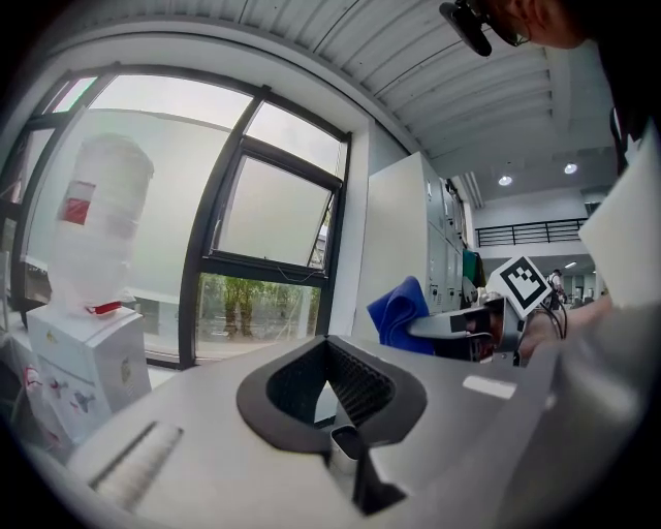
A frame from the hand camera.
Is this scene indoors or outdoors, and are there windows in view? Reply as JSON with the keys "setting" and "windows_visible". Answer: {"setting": "indoors", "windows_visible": true}
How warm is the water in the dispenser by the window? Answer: The photo can't show the temperature of any water in the dispenser, so I can't tell.
Which of point 372,376 and point 302,184 is at the front, depth-wise? Answer: point 372,376
Next, the distance between the cloth at 402,310 and point 217,147. Answer: 48.8 inches
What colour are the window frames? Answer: Dark grey or black
Which of the two, the cloth at 402,310 or point 339,263, is further from the camera? Answer: point 339,263
